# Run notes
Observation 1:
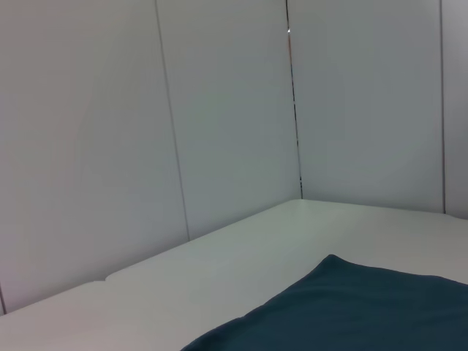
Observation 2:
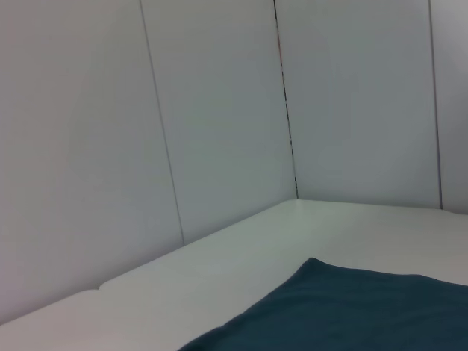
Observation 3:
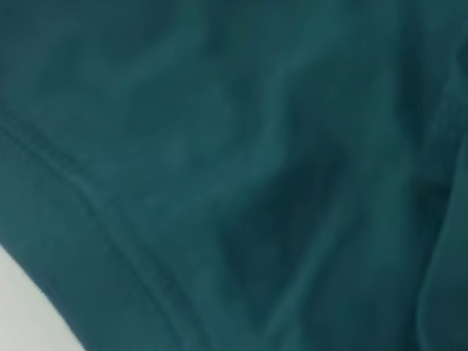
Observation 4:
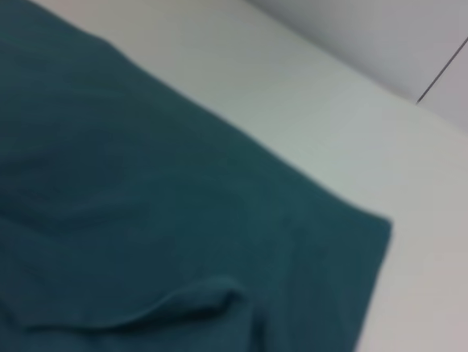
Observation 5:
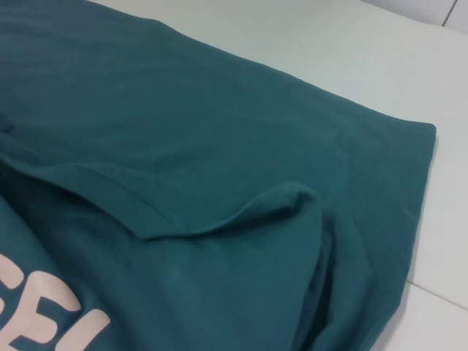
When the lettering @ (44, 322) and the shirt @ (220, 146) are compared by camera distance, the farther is the shirt.
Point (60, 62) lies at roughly 470 millimeters from the camera.
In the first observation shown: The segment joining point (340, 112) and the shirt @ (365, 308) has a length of 600 millimeters.
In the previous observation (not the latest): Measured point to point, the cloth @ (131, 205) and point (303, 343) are 165 millimeters apart.
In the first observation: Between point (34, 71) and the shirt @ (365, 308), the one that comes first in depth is the shirt @ (365, 308).
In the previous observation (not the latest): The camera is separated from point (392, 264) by 465 millimeters.
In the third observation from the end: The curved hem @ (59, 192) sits 245 millimeters from the camera.
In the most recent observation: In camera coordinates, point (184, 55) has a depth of 535 millimeters.
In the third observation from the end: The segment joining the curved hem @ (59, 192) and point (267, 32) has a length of 70 millimeters.
